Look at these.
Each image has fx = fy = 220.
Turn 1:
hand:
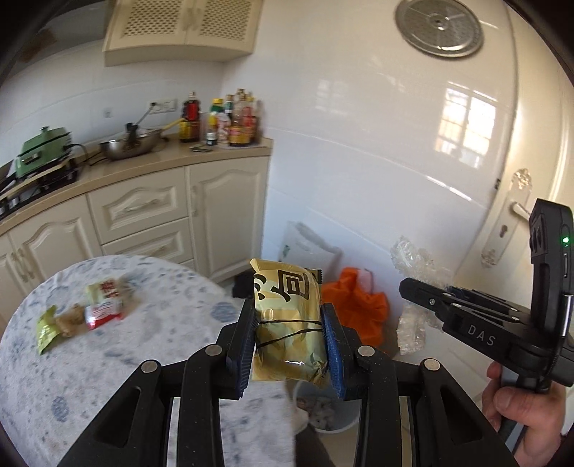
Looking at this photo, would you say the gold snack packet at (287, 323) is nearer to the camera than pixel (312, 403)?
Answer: yes
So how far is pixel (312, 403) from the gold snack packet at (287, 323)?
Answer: ~88 cm
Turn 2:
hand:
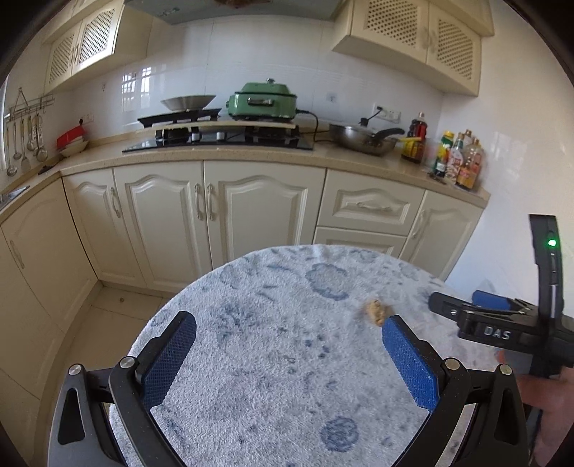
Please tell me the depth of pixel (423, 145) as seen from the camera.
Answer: The depth is 92 cm.
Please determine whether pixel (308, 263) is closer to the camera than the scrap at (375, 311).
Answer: no
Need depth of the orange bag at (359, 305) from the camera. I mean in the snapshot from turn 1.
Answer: Roughly 77 cm from the viewpoint.
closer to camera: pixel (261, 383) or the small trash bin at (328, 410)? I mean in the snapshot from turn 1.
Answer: Pixel (261, 383) is in front.
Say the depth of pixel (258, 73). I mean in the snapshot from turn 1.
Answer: Pixel (258, 73) sits about 85 cm away.
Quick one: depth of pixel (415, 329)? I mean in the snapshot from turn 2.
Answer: Somewhere near 26 cm.
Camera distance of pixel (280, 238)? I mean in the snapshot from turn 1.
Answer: The depth is 115 cm.
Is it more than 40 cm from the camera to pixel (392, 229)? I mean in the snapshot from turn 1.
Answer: yes
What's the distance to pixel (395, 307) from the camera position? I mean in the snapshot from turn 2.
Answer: 30 cm or so.
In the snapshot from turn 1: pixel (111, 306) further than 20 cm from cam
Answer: yes
